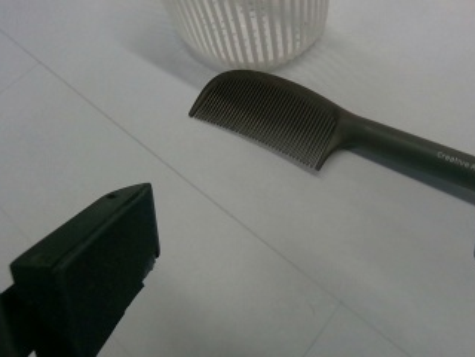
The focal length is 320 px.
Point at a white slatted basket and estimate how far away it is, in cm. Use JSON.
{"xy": [247, 27], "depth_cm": 20.0}
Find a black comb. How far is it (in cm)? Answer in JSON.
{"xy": [321, 130], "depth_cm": 21.0}
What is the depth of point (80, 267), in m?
0.060
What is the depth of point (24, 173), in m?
0.227
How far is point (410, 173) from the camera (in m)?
0.200
